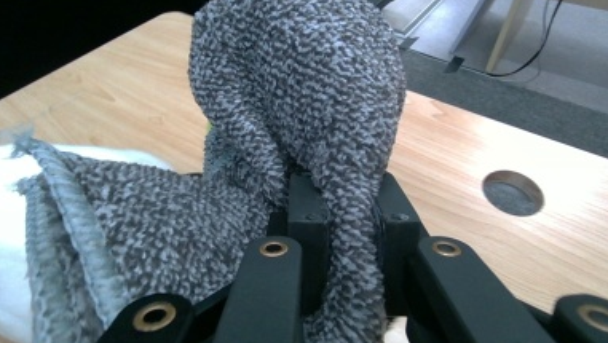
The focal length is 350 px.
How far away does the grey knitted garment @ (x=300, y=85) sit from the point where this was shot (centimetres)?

8.7 cm

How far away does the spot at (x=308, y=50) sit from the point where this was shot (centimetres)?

8.6 cm

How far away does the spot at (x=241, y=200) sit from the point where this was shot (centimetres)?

10.8 cm

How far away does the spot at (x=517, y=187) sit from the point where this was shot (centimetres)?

31.1 cm

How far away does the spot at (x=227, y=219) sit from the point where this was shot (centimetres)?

10.5 cm

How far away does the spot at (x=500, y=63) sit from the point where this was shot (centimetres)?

147.9 cm

